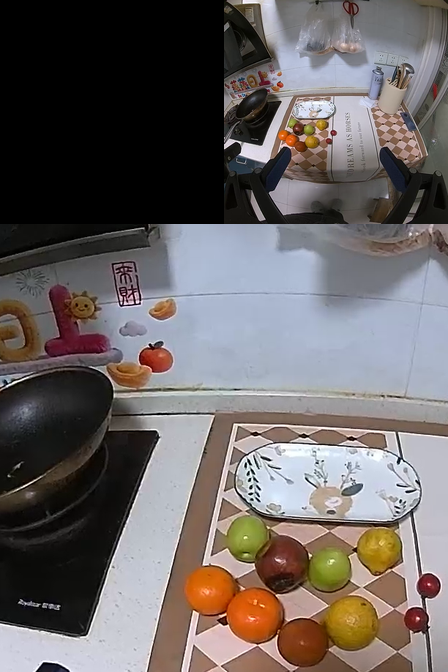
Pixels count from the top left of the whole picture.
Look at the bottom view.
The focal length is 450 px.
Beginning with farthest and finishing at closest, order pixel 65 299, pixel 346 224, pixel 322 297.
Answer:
pixel 65 299 → pixel 322 297 → pixel 346 224

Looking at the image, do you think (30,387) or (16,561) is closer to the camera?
(16,561)

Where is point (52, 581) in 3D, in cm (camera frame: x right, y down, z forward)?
(-24.6, 17.8, 58.3)

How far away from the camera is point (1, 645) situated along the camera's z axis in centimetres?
51.2

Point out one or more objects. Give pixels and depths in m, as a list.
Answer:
- black pan (22,431): 0.739 m
- long plate (327,483): 0.675 m
- stove (38,577): 0.588 m

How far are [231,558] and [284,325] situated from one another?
391mm

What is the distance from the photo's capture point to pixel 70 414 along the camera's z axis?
0.73 metres

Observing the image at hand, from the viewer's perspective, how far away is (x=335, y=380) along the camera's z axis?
783 mm

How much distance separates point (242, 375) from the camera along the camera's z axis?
2.641 ft

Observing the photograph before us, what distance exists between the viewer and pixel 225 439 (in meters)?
0.79

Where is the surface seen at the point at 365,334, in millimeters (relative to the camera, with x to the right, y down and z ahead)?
(231, -196, 713)

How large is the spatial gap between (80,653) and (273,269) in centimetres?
61.3

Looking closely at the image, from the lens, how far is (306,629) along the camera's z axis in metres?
0.45

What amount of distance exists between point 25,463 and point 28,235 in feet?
1.20

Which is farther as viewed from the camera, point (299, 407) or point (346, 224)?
point (299, 407)

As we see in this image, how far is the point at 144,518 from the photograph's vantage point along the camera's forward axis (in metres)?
0.66

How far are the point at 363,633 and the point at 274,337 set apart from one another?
0.50 meters

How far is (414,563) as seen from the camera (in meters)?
0.55
